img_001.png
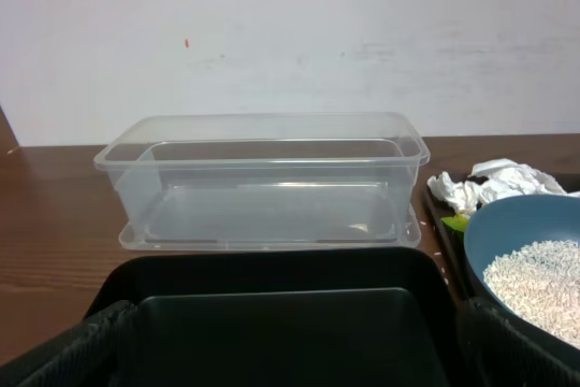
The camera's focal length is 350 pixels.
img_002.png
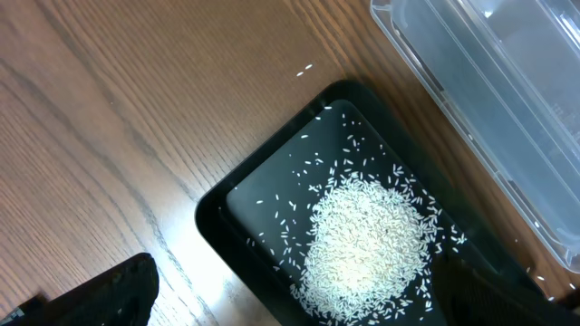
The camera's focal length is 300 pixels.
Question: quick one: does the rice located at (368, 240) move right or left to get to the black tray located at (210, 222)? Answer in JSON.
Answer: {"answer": "left"}

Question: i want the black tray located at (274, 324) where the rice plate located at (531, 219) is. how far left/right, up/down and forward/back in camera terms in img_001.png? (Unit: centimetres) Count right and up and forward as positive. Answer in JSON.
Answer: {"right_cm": 25.2, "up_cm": 8.1, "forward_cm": 5.8}

